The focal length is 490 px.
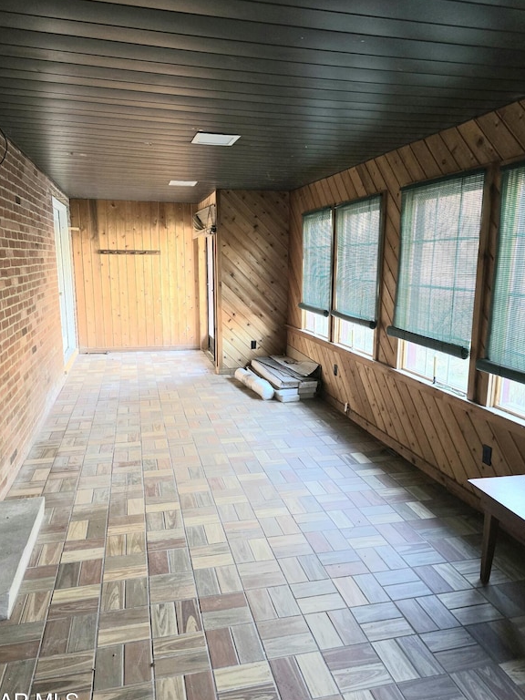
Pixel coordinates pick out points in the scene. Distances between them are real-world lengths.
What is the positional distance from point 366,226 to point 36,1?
3.10 meters

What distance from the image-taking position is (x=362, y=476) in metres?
3.50

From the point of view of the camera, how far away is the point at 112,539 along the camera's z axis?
2.67m

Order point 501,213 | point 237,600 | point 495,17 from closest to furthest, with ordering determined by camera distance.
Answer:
point 495,17 < point 237,600 < point 501,213

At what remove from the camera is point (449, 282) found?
3204mm

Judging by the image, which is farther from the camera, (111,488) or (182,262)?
(182,262)

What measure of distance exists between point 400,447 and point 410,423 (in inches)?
10.9

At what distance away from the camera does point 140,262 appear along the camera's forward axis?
7666mm

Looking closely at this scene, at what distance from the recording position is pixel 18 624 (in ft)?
6.68

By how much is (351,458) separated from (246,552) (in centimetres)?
149

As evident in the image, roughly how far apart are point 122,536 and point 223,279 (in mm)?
4022

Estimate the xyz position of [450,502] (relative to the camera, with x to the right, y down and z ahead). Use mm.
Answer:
(1195, 970, 3143)

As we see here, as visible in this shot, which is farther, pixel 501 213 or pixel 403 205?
pixel 403 205

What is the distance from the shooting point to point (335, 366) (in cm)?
504

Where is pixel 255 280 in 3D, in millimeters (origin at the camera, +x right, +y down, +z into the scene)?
(-89, -896, 6325)

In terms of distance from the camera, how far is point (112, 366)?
22.1 ft

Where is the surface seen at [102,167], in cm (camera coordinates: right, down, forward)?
(-150, -171, 460)

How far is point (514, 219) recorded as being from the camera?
267cm

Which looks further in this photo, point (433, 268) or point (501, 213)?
point (433, 268)

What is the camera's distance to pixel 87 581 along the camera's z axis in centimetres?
231

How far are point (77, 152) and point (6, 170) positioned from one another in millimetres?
636

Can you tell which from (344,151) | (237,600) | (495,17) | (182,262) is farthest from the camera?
(182,262)

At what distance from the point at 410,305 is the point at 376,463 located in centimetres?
120
